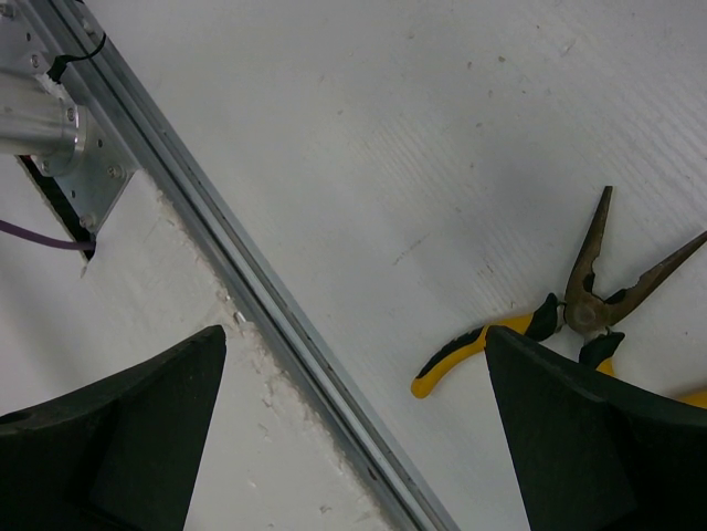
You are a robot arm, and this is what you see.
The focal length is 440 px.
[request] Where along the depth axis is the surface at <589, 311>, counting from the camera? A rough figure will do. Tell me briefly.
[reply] It's roughly 8 inches from the lens.
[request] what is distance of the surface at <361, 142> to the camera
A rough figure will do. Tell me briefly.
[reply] The camera is 10 inches from the surface at <361, 142>.
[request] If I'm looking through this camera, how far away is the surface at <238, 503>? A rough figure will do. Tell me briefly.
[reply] Somewhere near 14 inches.
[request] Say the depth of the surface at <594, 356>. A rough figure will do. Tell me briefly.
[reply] The camera is 8 inches from the surface at <594, 356>.
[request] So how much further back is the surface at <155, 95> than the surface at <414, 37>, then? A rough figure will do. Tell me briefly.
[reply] Approximately 4 inches.
